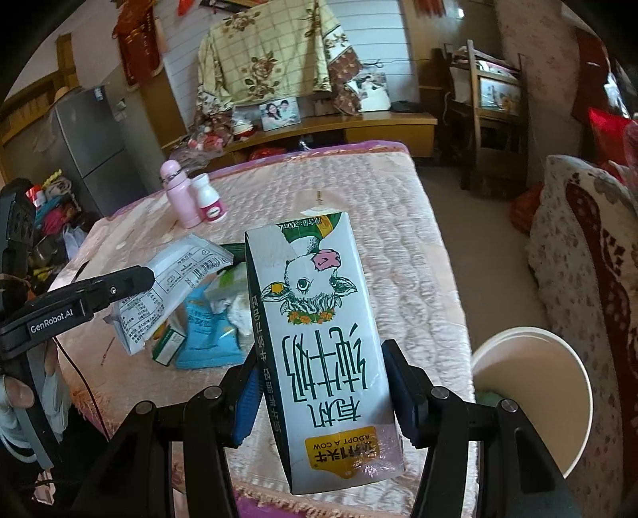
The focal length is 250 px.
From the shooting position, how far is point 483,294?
2.468ft

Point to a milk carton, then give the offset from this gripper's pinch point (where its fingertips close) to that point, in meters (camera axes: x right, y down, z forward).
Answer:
[323, 339], offset (0.000, -0.016, -0.041)

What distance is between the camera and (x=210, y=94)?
3.701 feet

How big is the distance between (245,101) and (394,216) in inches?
62.00

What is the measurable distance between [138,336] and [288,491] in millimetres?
174

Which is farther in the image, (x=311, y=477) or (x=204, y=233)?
(x=204, y=233)

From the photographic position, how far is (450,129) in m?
1.228

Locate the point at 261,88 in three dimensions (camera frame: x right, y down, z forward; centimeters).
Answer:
(-39.1, -127.2, 119.8)

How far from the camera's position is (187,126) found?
4.769ft

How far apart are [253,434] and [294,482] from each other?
0.147 metres

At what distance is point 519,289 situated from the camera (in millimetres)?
712

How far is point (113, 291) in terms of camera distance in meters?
0.132

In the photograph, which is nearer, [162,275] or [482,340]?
[162,275]

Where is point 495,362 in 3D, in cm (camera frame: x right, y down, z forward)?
(30.4, 13.9, 33.7)

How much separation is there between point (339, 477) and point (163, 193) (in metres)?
1.095

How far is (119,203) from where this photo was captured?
4.577 ft

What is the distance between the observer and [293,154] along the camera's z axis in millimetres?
721

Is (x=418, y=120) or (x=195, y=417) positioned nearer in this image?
(x=195, y=417)
